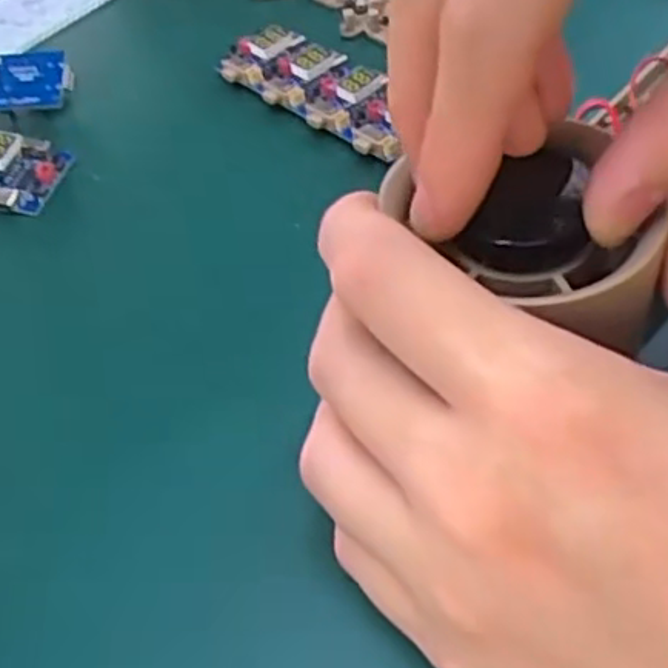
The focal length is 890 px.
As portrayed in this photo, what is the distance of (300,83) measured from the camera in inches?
11.67

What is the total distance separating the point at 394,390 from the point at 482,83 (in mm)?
55

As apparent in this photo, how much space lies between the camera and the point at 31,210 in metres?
0.284

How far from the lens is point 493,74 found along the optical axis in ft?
0.472

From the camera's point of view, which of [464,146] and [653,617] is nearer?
[653,617]

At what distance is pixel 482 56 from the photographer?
5.60 inches

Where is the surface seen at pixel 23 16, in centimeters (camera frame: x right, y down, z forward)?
(-12.3, -12.7, 36.3)

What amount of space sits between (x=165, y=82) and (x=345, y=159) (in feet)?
0.280

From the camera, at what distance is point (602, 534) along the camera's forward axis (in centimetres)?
13.5

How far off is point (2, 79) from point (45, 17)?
5.9 centimetres

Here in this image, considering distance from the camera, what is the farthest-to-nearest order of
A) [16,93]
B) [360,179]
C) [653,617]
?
1. [16,93]
2. [360,179]
3. [653,617]

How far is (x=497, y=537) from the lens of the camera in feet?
0.472

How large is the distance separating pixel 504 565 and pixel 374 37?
23.5 centimetres

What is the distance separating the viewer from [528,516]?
0.141 meters

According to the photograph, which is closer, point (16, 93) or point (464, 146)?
point (464, 146)

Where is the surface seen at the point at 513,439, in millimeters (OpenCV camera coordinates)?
(29, 17, 142)

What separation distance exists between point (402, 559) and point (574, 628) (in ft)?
0.108

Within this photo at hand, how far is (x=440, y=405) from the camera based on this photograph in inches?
5.98

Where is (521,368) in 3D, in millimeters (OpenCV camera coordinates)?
(30, 6, 143)

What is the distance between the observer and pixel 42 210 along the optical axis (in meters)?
0.284

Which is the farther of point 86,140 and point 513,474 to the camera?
point 86,140

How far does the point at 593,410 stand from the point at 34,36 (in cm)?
29.5

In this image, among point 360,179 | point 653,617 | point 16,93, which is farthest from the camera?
point 16,93
